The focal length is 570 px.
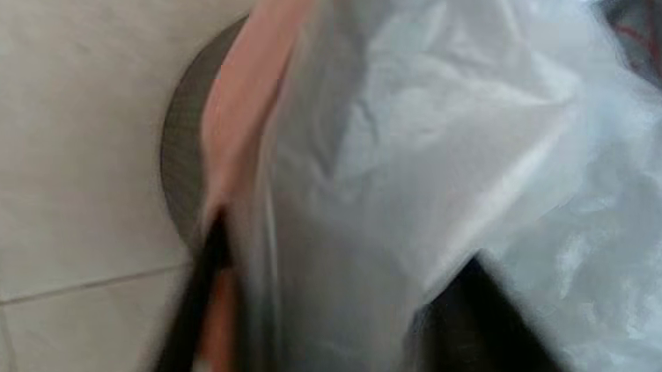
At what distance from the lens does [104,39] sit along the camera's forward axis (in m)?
0.32

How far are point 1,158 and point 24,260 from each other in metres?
0.06

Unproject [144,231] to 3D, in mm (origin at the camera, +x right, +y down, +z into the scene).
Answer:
(-117, 28, 346)

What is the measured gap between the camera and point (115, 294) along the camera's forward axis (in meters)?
0.34

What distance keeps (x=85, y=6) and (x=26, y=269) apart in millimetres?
155

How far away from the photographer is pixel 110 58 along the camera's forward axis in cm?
32.6

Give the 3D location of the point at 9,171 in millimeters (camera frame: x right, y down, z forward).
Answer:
(-182, -8, 308)

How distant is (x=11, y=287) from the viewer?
31.4cm

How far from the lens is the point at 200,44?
349 millimetres

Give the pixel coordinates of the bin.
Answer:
(180,148)

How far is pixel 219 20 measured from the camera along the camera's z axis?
35.1 cm

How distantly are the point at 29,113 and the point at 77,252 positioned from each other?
0.09 meters

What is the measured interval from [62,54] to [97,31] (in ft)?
0.08

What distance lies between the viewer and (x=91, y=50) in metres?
0.32

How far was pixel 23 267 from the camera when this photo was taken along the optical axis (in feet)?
1.04
